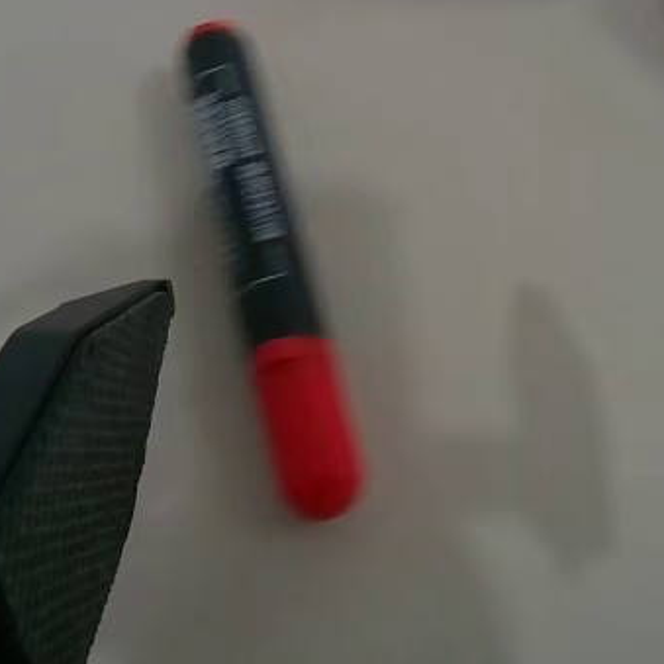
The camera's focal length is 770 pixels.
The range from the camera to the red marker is 6 inches.
